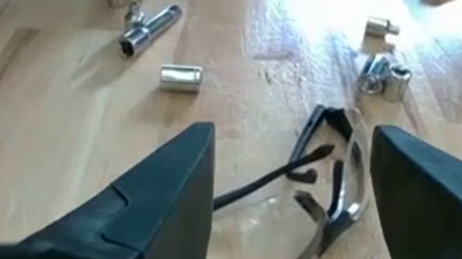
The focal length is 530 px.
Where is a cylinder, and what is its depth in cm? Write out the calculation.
Position in the image: (182, 76)
Edge pixels: (160, 76), (202, 80)
Apparent span = sqrt((202 - 160)^2 + (80 - 76)^2) = 42 px
True span: about 2.8 cm
Distance = focal length * true span / apparent span = 530 * 2.8 / 42 = 35.3 cm
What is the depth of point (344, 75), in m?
0.375
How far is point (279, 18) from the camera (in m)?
0.432
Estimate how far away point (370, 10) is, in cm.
44.9
